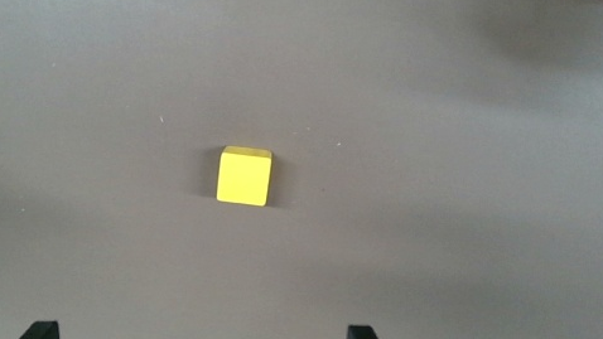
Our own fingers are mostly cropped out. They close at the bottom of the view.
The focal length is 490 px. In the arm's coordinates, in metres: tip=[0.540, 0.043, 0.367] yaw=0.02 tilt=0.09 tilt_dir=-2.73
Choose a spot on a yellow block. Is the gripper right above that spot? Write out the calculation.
Yellow block: pixel (244, 179)
Spot straight below the gripper: (252, 171)
Gap right in the picture ≈ -0.008 m
Gap up in the picture ≈ -0.008 m
Picture right, in the arm's axes = (cos(yaw), sin(yaw)) = (cos(0.02), sin(0.02)) = (1.000, 0.020)
Picture up, in the arm's axes = (-sin(yaw), cos(yaw)) = (-0.020, 1.000)
Move = gap right × picture right + gap up × picture up = -0.008 × (1.000, 0.020) + (-0.008) × (-0.020, 1.000) = (-0.008, -0.008) m
Goal = tip + move = (0.540, 0.043) + (-0.008, -0.008) = (0.532, 0.035) m
Length of the move = √((-0.008)² + (-0.008)²) = 0.011 m
Lined up (within 0.02 m)? 0.011 < 0.02, so yes
